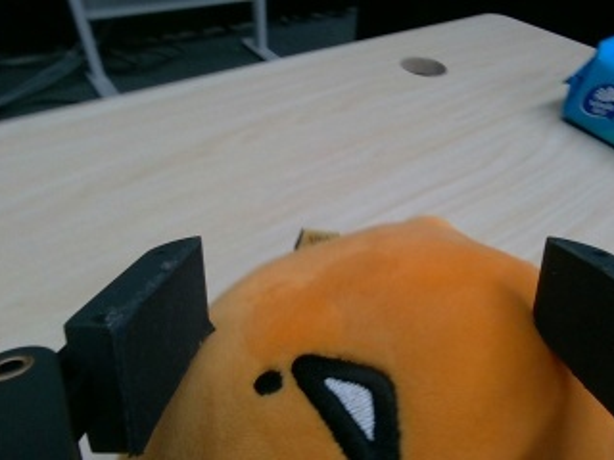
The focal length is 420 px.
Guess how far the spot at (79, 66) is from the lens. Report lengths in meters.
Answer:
Somewhere near 1.904m.
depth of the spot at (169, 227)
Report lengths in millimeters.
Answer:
253mm.
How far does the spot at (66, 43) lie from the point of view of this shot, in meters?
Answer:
I'd estimate 1.921m.
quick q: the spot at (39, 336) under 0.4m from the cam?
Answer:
Yes.
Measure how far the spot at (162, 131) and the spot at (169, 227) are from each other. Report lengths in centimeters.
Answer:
Close to 10.9cm.
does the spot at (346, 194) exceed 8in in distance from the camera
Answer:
Yes.
